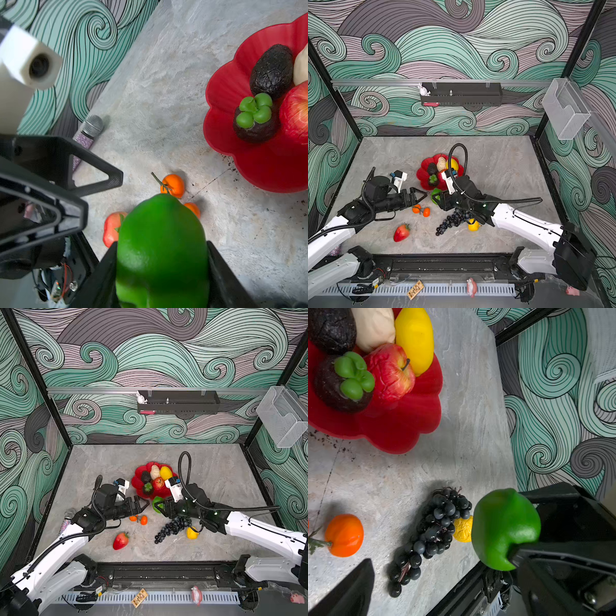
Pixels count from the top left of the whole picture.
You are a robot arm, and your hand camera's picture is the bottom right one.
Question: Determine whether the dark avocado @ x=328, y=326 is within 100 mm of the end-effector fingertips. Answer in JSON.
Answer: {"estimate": false}

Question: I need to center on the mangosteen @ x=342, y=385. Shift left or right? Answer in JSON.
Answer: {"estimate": "left"}

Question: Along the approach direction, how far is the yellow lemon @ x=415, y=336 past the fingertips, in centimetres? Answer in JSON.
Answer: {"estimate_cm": 23.5}

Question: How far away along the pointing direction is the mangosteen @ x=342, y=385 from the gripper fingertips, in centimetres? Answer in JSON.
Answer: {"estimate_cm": 13.9}

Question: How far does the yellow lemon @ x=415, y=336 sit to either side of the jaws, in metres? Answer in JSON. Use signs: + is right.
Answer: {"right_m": -0.040}

